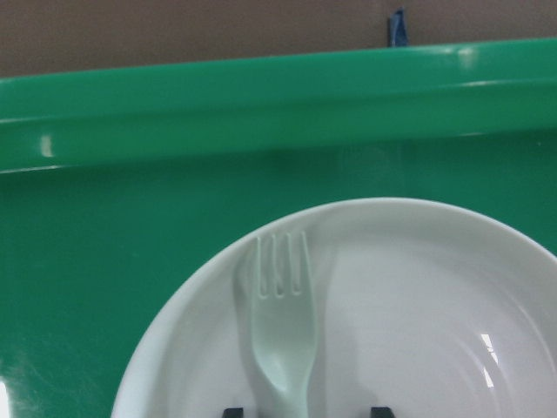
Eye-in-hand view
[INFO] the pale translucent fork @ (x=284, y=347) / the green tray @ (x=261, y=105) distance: 3.4 inches
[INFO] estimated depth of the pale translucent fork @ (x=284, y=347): 5.9 inches
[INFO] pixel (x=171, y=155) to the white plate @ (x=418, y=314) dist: 4.3 inches
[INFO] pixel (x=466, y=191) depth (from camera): 6.2 inches
